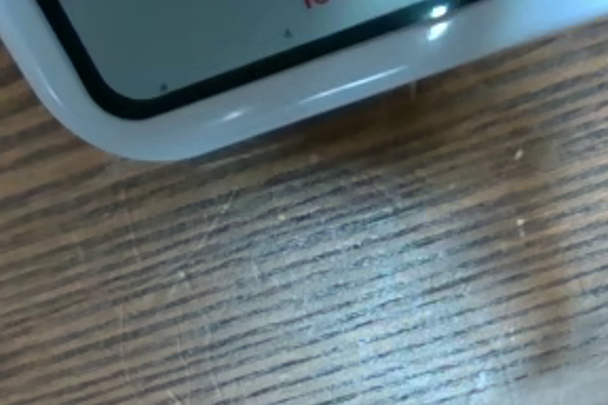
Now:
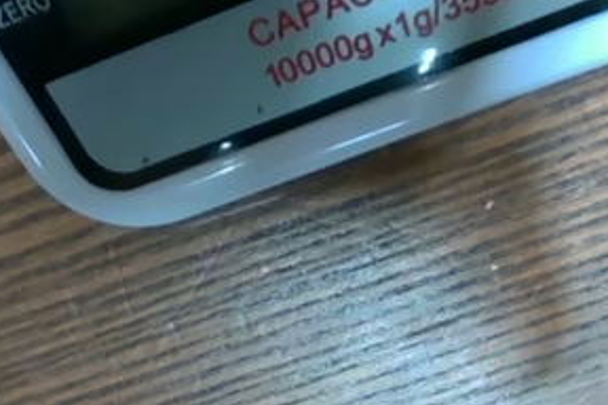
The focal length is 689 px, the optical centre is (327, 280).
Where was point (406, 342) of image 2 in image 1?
[425, 299]
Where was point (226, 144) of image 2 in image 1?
[250, 72]
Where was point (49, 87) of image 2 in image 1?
[63, 0]
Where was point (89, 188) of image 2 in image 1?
[101, 116]
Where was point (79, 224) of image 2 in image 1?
[88, 162]
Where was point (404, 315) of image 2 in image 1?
[424, 270]
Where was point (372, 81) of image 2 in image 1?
[409, 5]
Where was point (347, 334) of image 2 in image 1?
[364, 288]
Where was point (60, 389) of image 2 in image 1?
[64, 339]
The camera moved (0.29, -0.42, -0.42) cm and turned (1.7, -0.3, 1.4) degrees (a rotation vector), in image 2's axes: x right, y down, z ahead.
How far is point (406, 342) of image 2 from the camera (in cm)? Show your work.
Same point in image 1: (425, 299)
Lens distortion: small
Corrected for the turn = (425, 299) rotated by (-1.7, 0.3, -1.4) degrees = (429, 317)
Disparity in y = 317 − 342 = -25 px
Pixels from centre = 317 − 280 = 37 px
Depth = (focal length × move down − pixels from centre × move ahead) ÷ disparity = (689 × (-0.42) − 37 × (-0.42)) ÷ (-25) = (-289.38 − (-15.54)) ÷ (-25) = -273.84 ÷ (-25) = 11.0 cm
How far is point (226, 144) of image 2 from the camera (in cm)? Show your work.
Same point in image 1: (250, 72)
Lens distortion: small
Corrected for the turn = (250, 72) rotated by (-1.7, 0.3, -1.4) degrees = (250, 96)
Disparity in y = 96 − 144 = -48 px
Pixels from centre = 96 − 280 = -184 px
Depth = (focal length × move down − pixels from centre × move ahead) ÷ disparity = (689 × (-0.42) − (-184) × (-0.42)) ÷ (-48) = (-289.38 − 77.28) ÷ (-48) = -366.66 ÷ (-48) = 7.6 cm
